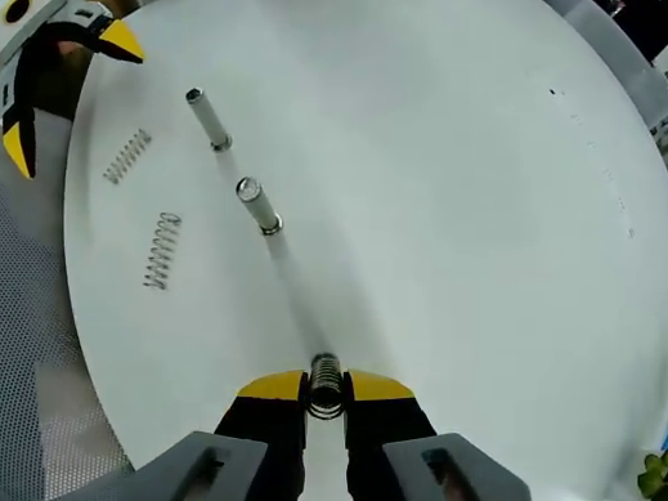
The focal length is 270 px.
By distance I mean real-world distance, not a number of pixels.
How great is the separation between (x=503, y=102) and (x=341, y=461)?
344mm

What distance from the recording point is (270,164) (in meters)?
0.179

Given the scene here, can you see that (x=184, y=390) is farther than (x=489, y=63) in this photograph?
No

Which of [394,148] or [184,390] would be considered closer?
[184,390]

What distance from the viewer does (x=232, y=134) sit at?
184 mm

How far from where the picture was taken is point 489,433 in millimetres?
144

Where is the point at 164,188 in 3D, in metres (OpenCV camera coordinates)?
(-0.126, -0.047, 0.172)

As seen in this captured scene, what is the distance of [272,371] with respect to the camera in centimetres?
15.0

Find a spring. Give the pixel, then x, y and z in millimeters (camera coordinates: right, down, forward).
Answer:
(326, 376), at (-3, 57, 115)

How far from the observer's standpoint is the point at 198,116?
0.144 metres

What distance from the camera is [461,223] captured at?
0.579ft

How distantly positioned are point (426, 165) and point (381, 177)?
37mm

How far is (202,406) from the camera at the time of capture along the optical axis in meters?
0.141

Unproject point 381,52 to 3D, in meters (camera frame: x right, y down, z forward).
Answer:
(0.050, -0.195, 0.215)

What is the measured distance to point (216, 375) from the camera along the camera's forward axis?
147 millimetres

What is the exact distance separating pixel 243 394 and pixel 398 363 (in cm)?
10.3

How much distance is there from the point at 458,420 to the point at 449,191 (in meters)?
0.162

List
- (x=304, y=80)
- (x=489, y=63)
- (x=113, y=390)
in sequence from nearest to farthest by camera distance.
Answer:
(x=113, y=390), (x=304, y=80), (x=489, y=63)
